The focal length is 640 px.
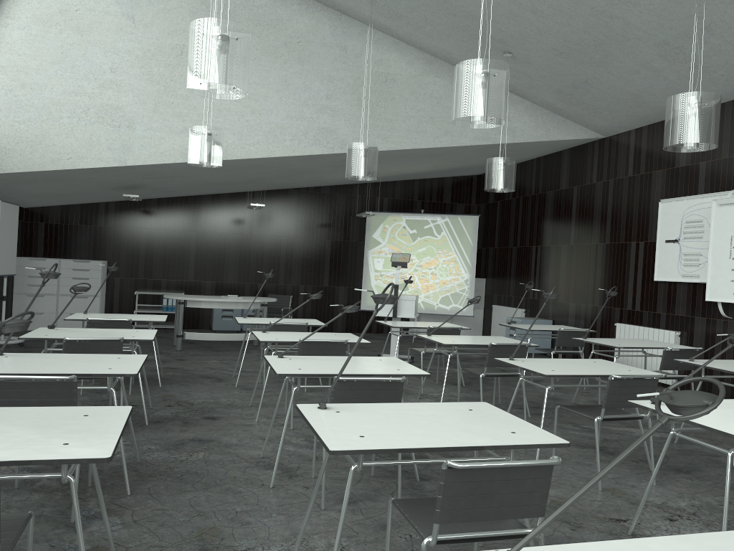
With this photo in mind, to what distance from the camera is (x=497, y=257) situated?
1185 cm

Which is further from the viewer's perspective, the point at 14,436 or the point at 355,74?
the point at 355,74

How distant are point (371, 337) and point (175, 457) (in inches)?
301

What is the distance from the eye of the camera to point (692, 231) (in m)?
7.23

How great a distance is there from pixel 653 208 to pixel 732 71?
6.48ft

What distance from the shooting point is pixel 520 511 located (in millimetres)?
2025

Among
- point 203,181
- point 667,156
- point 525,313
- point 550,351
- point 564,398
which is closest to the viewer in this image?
point 564,398

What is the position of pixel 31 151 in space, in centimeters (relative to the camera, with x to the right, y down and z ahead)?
(-368, -137, 698)

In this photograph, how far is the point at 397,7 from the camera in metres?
7.37

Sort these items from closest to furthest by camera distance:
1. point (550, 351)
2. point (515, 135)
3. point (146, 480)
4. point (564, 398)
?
1. point (146, 480)
2. point (564, 398)
3. point (550, 351)
4. point (515, 135)

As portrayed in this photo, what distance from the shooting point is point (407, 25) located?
7.70 meters

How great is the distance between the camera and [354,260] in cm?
1214

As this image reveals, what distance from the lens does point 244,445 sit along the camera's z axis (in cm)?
436

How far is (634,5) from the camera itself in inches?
231

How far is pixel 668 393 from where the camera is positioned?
54.5 inches

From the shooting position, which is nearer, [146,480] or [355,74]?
[146,480]

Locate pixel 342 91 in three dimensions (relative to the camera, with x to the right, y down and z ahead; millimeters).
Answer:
(-300, -2297, 7942)

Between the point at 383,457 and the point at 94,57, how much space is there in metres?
5.67

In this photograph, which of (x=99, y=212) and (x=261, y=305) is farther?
(x=99, y=212)

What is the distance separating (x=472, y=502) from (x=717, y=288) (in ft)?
18.8

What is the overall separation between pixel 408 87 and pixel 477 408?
242 inches

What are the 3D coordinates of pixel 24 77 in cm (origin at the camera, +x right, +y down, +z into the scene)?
(-376, -217, 697)

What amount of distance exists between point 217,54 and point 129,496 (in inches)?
96.7
